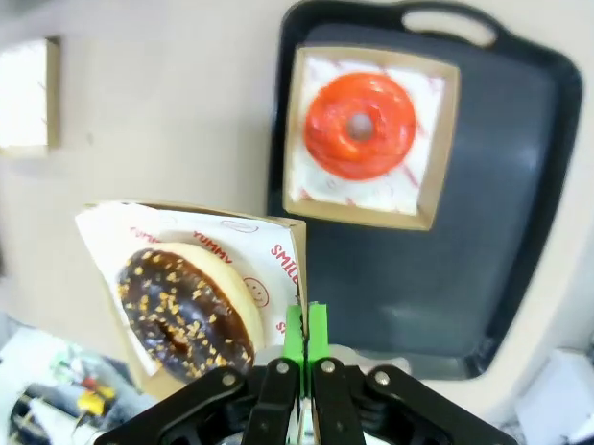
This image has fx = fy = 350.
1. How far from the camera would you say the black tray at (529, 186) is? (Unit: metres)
0.298 metres
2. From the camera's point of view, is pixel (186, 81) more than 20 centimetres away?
yep
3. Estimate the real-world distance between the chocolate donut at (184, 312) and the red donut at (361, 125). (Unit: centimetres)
19.7 centimetres
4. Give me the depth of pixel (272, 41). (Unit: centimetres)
28.8 centimetres
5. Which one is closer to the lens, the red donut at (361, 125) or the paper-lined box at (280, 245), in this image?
the paper-lined box
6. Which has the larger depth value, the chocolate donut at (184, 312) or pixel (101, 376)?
pixel (101, 376)
